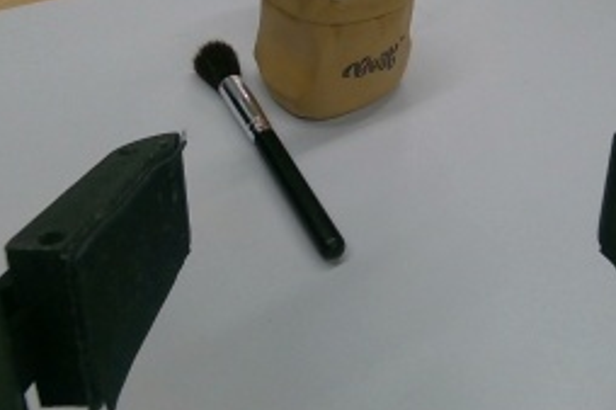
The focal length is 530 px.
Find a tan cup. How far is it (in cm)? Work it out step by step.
Location: (333, 44)
Edge pixels: (259, 16), (407, 24)
Size in pixels = √((407 - 259)² + (24 - 16)²) = 148 px
Physical size ≈ 7.3 cm
Distance = focal length × physical size / size in pixels = 530 × 7.3 / 148 = 26.1 cm
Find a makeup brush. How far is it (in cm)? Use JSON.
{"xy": [217, 61], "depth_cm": 28.8}
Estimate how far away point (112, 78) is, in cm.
29.7
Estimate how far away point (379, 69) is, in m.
0.267
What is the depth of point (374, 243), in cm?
22.7
